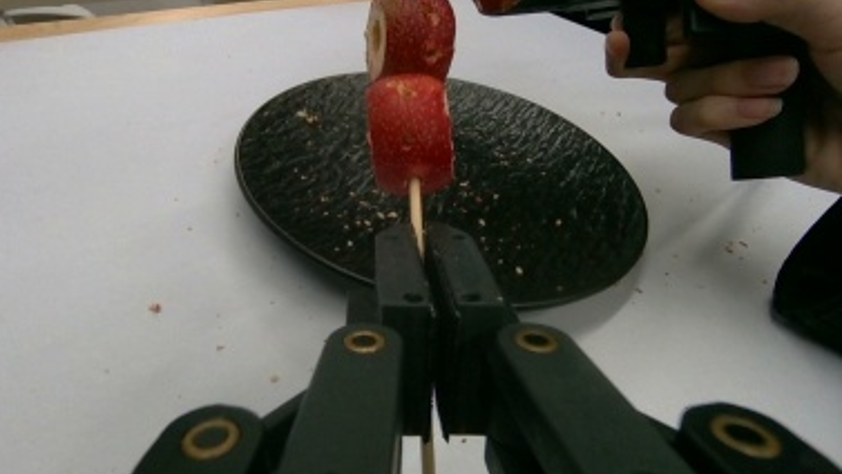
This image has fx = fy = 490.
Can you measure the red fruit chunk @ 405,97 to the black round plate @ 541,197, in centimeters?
17.5 centimeters
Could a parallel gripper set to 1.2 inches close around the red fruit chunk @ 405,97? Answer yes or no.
Yes
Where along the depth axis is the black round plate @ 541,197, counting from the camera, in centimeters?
25.6 centimeters from the camera.
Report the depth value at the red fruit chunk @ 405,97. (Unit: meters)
Its depth is about 0.103 meters.
